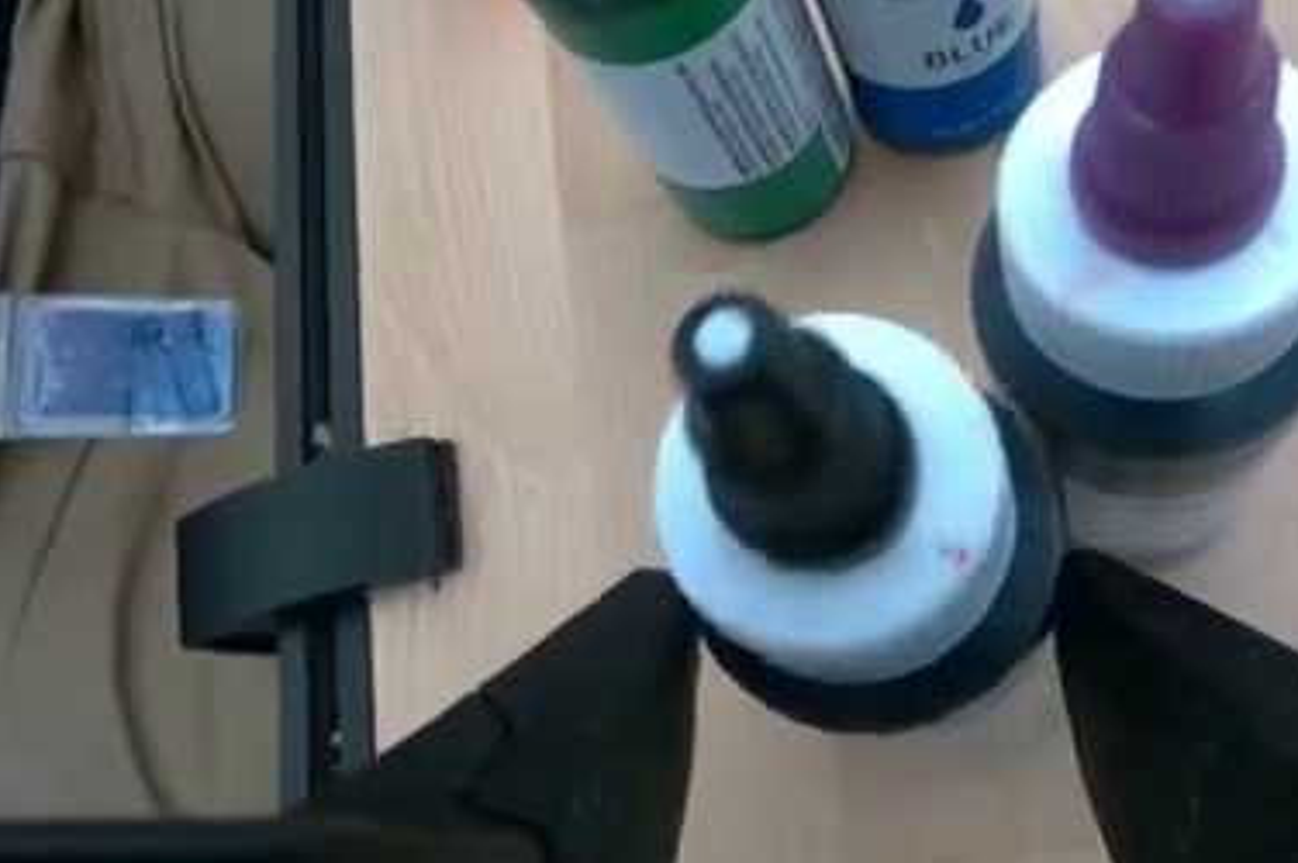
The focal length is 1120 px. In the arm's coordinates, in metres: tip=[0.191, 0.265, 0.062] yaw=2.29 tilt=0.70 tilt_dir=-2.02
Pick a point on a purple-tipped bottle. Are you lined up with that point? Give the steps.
Purple-tipped bottle: at (1178, 295)
Where the gripper would land if lowered straight down: (880, 593)
Error right in the image: about 0.029 m
Error up in the image: about 0.020 m
Image right, in the arm's axes = (cos(yaw), sin(yaw)) = (cos(2.29), sin(2.29)) = (-0.659, 0.752)
Image up, in the arm's axes = (-sin(yaw), cos(yaw)) = (-0.752, -0.659)
Move = error right * image right + error up * image up = 0.029 * (-0.659, 0.752) + 0.020 * (-0.752, -0.659) = (-0.034, 0.009) m
Target = tip + move = (0.191, 0.265) + (-0.034, 0.009) = (0.157, 0.274) m
Distance to move = sqrt((-0.034)^2 + 0.009^2) = 0.035 m
Lined up (within 0.02 m)? 0.035 >= 0.02, so no
